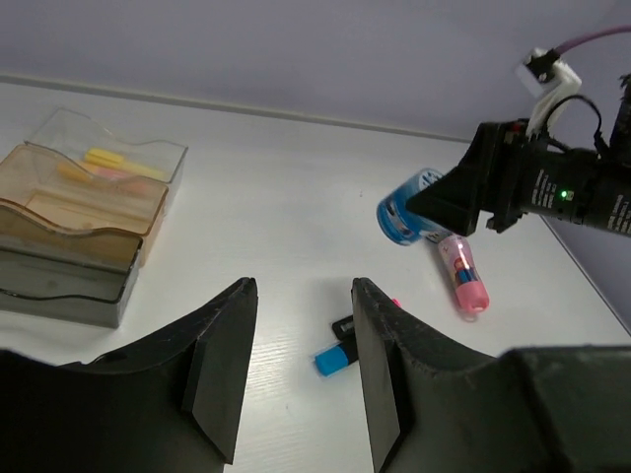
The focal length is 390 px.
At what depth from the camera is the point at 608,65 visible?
77.5 cm

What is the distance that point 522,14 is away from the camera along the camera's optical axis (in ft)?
2.396

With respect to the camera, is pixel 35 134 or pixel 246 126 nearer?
pixel 35 134

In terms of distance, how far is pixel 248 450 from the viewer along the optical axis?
369 millimetres

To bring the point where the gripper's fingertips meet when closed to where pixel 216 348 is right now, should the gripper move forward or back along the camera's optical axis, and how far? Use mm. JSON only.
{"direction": "back", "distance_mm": 58}

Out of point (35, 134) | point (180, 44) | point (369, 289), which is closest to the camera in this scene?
point (369, 289)

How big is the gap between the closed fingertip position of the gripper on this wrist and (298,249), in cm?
39.4

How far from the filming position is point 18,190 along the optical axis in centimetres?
41.9

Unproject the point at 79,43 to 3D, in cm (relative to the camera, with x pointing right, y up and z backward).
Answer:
(-35.7, 29.7, -57.1)

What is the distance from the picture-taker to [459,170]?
0.345 metres

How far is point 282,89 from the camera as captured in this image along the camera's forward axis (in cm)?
72.6

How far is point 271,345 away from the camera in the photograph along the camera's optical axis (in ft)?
1.452

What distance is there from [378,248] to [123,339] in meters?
0.370

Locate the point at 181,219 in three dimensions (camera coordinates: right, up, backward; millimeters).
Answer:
(-179, 30, -504)

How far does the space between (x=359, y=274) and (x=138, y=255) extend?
11.62 inches

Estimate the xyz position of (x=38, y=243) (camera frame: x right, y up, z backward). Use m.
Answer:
(-0.293, -0.002, -0.401)

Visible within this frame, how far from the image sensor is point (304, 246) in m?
0.549

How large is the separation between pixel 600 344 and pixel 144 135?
81.7 cm

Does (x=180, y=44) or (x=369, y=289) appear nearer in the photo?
(x=369, y=289)

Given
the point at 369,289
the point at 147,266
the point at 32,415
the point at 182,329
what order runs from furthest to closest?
1. the point at 147,266
2. the point at 369,289
3. the point at 182,329
4. the point at 32,415

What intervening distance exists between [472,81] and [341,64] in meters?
0.315

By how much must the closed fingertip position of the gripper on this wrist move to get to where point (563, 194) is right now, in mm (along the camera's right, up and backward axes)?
(202, 54, -157)

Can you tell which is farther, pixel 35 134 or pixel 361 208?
pixel 361 208

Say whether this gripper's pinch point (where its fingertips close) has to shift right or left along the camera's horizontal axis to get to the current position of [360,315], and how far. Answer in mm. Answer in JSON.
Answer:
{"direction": "right", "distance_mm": 19}

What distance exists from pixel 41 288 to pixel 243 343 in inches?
14.63

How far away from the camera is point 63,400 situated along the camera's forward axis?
0.141 feet

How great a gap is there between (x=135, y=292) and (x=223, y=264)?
0.349ft
